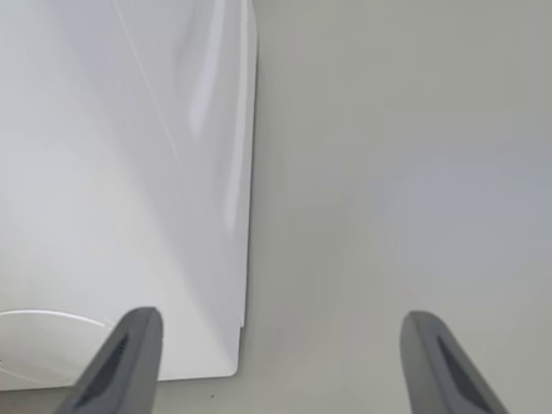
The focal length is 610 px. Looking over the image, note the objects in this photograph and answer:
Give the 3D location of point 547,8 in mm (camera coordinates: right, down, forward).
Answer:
(263, -190, 585)

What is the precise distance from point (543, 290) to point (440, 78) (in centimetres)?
22.7

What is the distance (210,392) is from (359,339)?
4.36 inches

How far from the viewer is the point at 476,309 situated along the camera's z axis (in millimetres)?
416

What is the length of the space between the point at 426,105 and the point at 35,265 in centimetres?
37.1

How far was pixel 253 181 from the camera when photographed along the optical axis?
1.727 feet

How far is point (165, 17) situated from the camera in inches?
12.19

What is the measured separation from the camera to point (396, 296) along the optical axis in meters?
0.433

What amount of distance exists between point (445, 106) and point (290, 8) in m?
0.228

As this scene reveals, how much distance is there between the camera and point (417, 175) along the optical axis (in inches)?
19.48

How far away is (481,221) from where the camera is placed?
45.8 centimetres

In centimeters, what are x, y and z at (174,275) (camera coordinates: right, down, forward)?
(-5.1, 3.6, 30.7)

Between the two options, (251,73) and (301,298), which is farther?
(251,73)

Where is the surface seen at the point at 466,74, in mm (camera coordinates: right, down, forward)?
(175, -119, 554)

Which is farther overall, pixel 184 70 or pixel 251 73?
pixel 251 73

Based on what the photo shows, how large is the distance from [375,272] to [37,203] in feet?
0.862

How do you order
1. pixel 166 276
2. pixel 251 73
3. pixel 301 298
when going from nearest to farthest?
pixel 166 276, pixel 301 298, pixel 251 73

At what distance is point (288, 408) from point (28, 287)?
0.616ft

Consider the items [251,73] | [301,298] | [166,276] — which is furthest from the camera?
[251,73]

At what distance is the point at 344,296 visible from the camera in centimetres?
44.2

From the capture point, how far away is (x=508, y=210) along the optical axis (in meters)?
0.459

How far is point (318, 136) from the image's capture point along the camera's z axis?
0.544m

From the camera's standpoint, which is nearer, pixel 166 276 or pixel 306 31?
pixel 166 276
